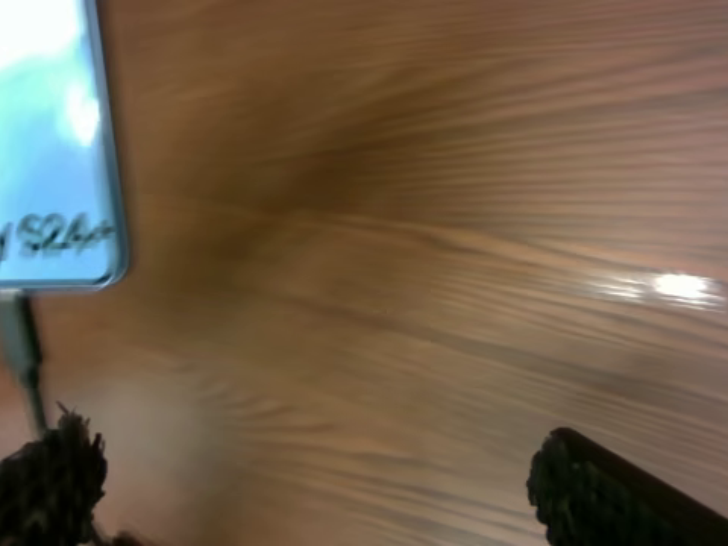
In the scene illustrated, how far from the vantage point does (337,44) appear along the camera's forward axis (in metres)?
0.413

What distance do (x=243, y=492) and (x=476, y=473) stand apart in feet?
0.709

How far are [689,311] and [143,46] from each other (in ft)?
1.922

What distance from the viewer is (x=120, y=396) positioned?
1.727 feet

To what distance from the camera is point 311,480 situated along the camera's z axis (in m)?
0.396

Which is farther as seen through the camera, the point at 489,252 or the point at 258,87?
the point at 258,87

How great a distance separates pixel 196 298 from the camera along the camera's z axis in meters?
0.477

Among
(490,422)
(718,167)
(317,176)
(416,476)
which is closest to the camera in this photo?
(718,167)

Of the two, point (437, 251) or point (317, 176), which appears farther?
point (317, 176)

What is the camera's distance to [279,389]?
41.9cm

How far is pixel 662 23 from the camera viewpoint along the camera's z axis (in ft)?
0.976

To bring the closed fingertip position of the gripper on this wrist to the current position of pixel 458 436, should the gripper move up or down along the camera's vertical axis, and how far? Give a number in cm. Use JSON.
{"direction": "down", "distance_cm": 7.7}

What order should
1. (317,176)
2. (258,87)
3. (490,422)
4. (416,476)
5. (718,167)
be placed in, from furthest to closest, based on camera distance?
(258,87), (317,176), (416,476), (490,422), (718,167)

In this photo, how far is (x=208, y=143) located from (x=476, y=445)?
0.368 meters

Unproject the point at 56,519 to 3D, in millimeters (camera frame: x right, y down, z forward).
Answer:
(-50, 40, 77)

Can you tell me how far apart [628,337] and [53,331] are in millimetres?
635

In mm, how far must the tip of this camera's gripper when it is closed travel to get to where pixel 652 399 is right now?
259

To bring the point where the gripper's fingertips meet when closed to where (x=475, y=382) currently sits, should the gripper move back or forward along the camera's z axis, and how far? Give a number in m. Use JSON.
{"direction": "forward", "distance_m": 0.242}

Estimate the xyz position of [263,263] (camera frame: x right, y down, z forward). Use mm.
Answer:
(-91, -9, 437)

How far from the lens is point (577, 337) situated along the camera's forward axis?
0.308 metres

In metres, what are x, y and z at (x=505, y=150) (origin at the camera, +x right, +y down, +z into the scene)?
(0.095, -0.082, 0.337)

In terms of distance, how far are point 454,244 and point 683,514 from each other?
0.291 metres

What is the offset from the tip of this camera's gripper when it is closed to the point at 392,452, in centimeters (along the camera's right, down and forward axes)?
(2.7, 9.8, 26.9)

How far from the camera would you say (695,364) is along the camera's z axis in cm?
27.9

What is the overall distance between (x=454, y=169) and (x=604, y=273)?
0.120 m

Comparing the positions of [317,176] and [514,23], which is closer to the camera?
[514,23]

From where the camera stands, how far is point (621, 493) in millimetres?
75
